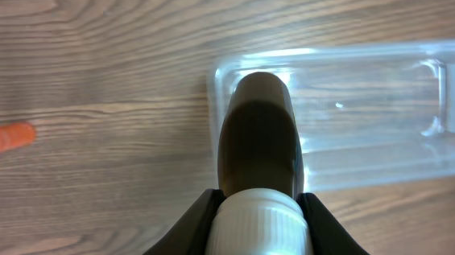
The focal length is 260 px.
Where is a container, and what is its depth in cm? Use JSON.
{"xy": [405, 108], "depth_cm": 35.4}
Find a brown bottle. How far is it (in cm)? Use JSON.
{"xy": [260, 154], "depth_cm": 10.1}
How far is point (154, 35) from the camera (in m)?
0.31
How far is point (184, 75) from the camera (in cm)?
31.7
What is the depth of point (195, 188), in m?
0.33
